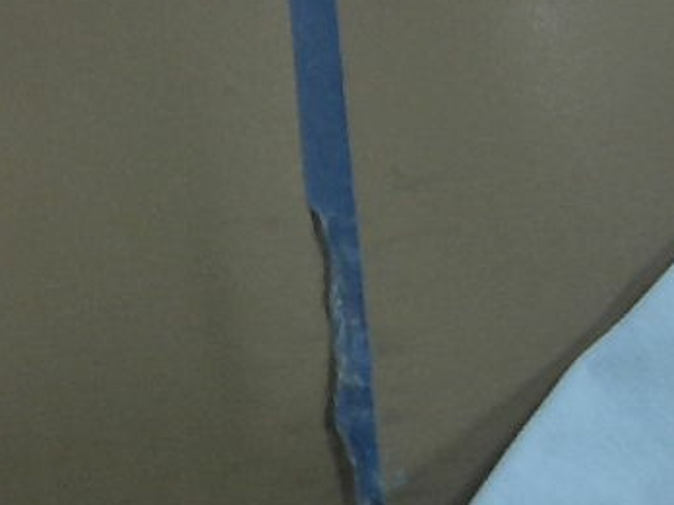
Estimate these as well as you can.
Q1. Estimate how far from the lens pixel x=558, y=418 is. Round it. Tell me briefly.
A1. Pixel x=558, y=418 has a depth from the camera of 0.18 m.

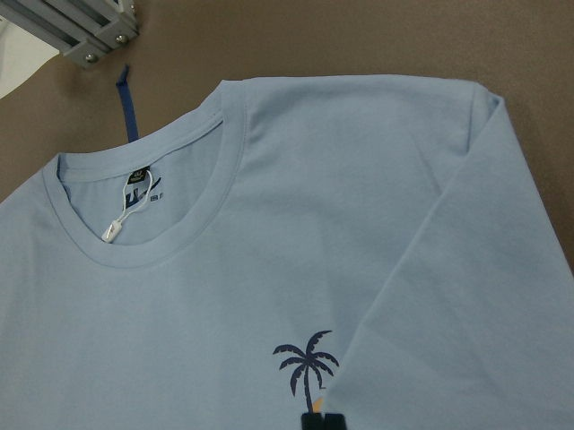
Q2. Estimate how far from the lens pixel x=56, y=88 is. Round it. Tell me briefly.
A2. Pixel x=56, y=88 has a depth from the camera of 0.37 m.

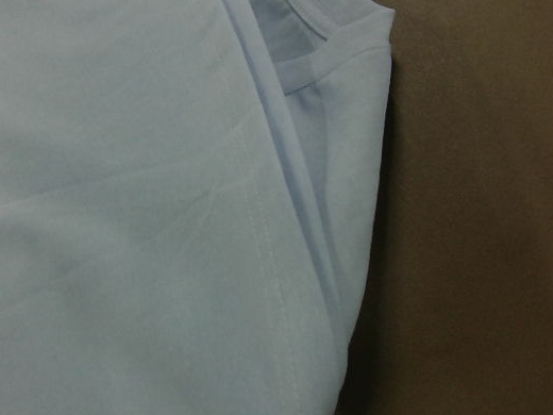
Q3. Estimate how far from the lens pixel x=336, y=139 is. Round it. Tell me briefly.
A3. Pixel x=336, y=139 has a depth from the camera of 0.22 m.

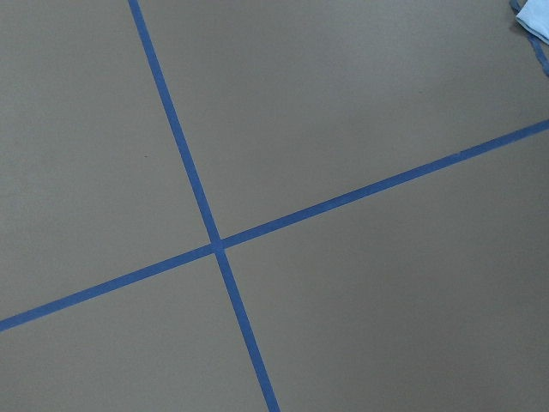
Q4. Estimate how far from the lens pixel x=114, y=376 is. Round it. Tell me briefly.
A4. Pixel x=114, y=376 has a depth from the camera of 0.38 m.

